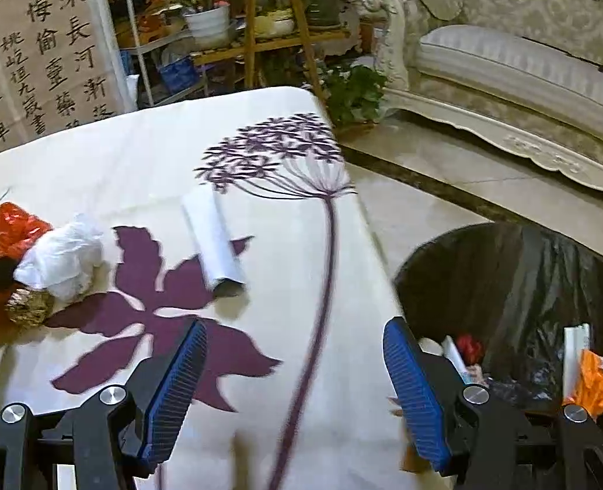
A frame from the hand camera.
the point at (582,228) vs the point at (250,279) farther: the point at (582,228)
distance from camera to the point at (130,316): 16.8cm
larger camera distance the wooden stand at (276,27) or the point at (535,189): the point at (535,189)
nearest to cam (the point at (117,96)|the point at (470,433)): the point at (470,433)
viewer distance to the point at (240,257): 19.2cm
